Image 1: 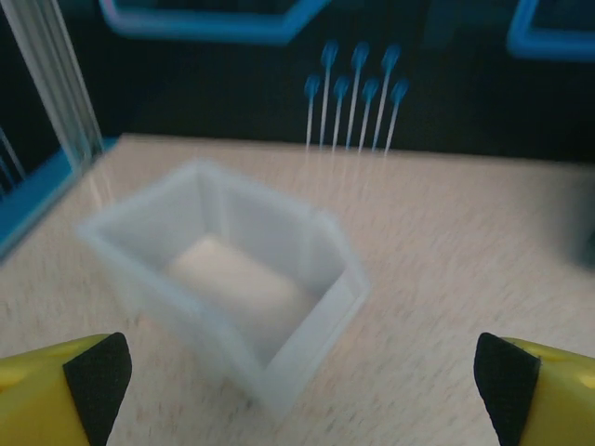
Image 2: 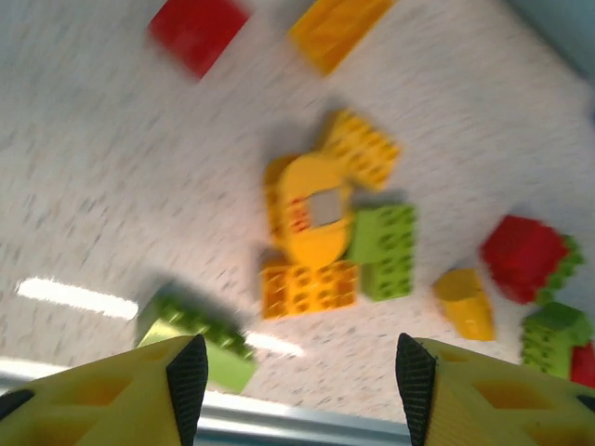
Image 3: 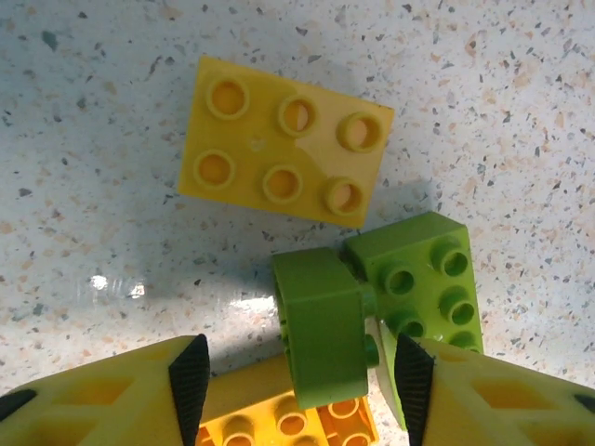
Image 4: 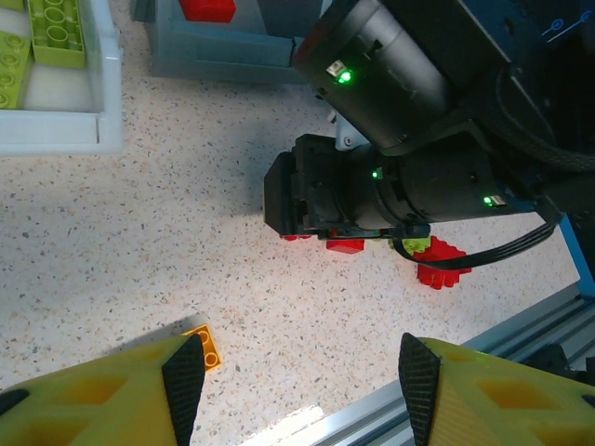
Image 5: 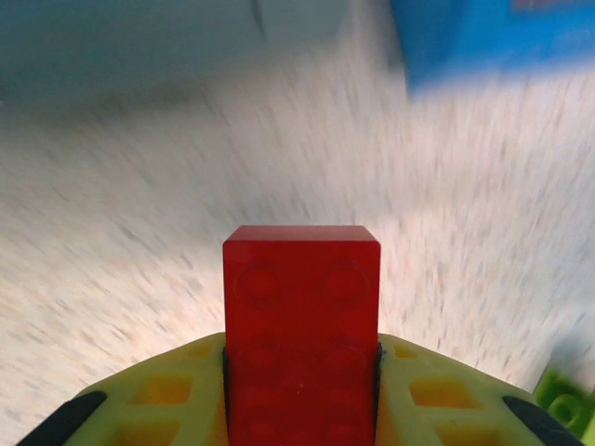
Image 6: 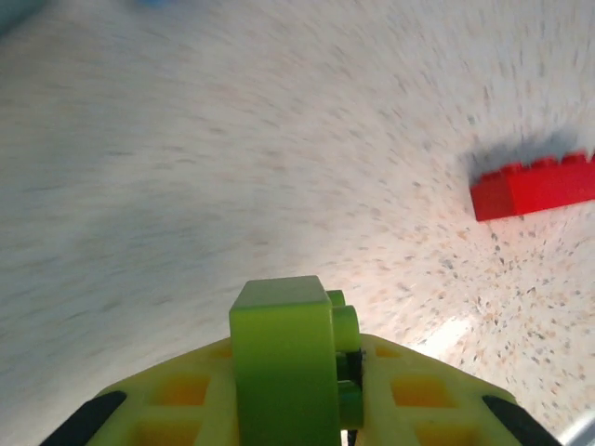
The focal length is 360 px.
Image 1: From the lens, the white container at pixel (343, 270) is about 27.2 centimetres away.
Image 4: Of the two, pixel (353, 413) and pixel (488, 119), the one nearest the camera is pixel (488, 119).
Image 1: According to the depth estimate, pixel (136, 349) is 26.0 centimetres from the camera.
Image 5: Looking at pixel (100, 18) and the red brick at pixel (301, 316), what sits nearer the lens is the red brick at pixel (301, 316).
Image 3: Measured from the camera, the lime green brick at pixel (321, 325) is 8.7 centimetres away.
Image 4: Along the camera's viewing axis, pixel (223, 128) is 33.7 centimetres out.
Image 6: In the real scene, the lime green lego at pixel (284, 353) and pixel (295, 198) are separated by 11.8 centimetres, point to point.
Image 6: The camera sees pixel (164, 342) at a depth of 17.1 centimetres.
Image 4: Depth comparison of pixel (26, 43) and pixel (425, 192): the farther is pixel (26, 43).
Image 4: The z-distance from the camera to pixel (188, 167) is 30.9 centimetres.
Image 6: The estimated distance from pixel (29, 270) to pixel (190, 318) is 7.9 centimetres.
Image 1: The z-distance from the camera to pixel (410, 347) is 26.9 centimetres.
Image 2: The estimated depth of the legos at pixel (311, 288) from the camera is 21.7 centimetres.
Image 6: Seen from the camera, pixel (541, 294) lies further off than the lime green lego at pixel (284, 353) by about 11.6 centimetres.
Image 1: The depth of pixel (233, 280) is 31.5 centimetres.
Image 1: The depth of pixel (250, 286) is 31.0 centimetres.
